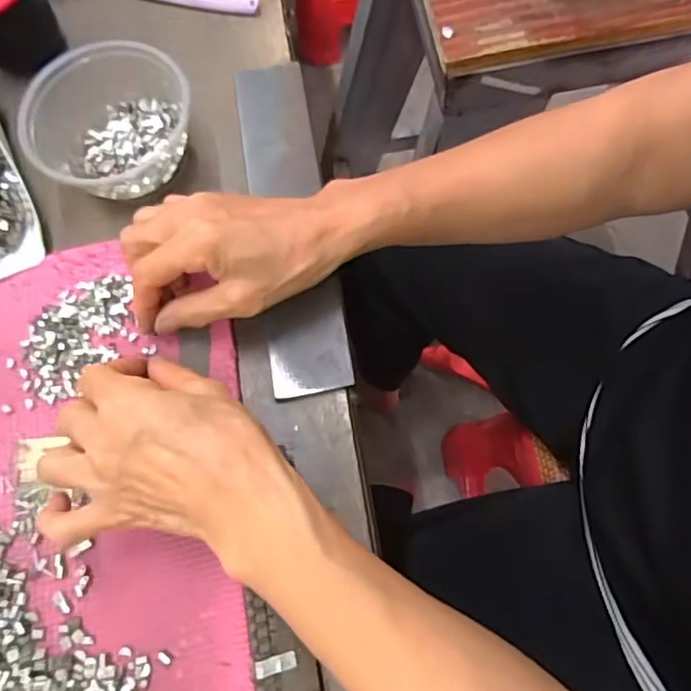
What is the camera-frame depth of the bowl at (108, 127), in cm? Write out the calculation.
Edges: (15, 118), (190, 118)
True size parallel to the image plane: about 11.7 cm
Size in pixels = 190 - 15 = 175 px
Focal length: about 590 px
Depth = focal length * true size / size in pixels = 590 * 11.7 / 175 = 39.4 cm
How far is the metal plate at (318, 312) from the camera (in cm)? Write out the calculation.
Edges: (265, 67), (316, 395)
True size parallel to the image plane: about 22.2 cm
Size in pixels = sqrt((316 - 265)^2 + (395 - 67)^2) = 332 px
Depth = focal length * true size / size in pixels = 590 * 22.2 / 332 = 39.5 cm
